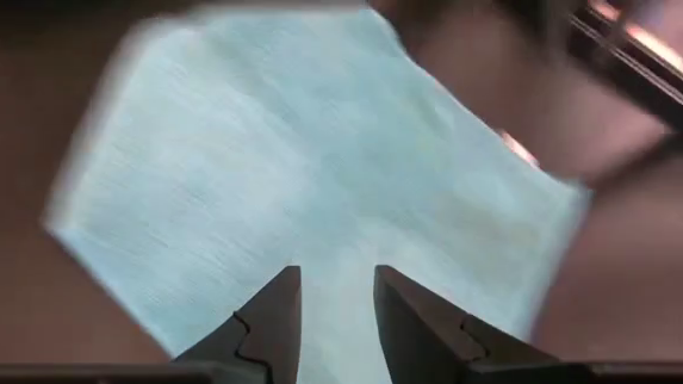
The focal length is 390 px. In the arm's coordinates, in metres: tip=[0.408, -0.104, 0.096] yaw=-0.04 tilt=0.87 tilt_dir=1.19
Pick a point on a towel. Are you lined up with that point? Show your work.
Towel: pixel (315, 179)
Where the gripper would land if lowered vertically: (253, 337)
Error right in the image ≈ 0.034 m
Error up in the image ≈ 0.098 m
Image right, in the arm's axes = (cos(yaw), sin(yaw)) = (cos(-0.04), sin(-0.04)) = (0.999, -0.040)
Image up, in the arm's axes = (-sin(yaw), cos(yaw)) = (0.040, 0.999)
Move = error right × image right + error up × image up = 0.034 × (0.999, -0.040) + 0.098 × (0.040, 0.999) = (0.038, 0.097) m
Target = tip + move = (0.408, -0.104) + (0.038, 0.097) = (0.446, -0.007) m
Length of the move = √(0.038² + 0.097²) = 0.104 m
Lined up (within 0.02 m)? 0.104 ≥ 0.02, so no
